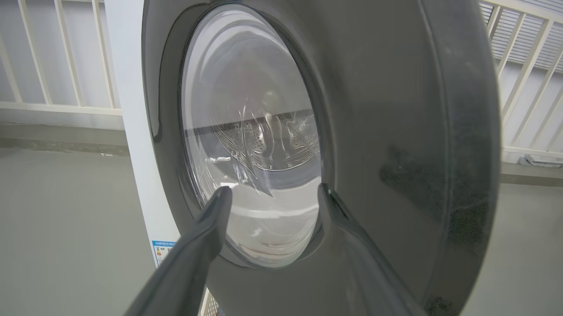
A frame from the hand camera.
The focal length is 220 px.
### Say the depth of the surface at column 517, row 142. [millimetres] Roughly is fine.
1417

### Depth estimate for the surface at column 65, row 139, please. [millimetres] Roughly is fine.
1146

### Let me know the depth of the surface at column 124, row 209. [millimetres] Roughly is fine.
816

### Would you say the surface at column 113, row 251 or the surface at column 505, row 213 is farther from the camera?
surface at column 505, row 213

### Tell me the distance between the surface at column 113, row 251 and the surface at column 505, row 213. [millimetres] Roughly is fine.
1739

### What's the distance to the surface at column 103, row 162 from the camera position (millimetres)? Roughly is fine.
1119

### What's the length of the vector from the surface at column 517, row 142 to the surface at column 65, row 139 (millimetres)? Roughly is fine.
2854

### Could you tell me how far apart the surface at column 103, row 162 and the surface at column 52, row 154 really are (millimetres)? Roughly is fine.
319

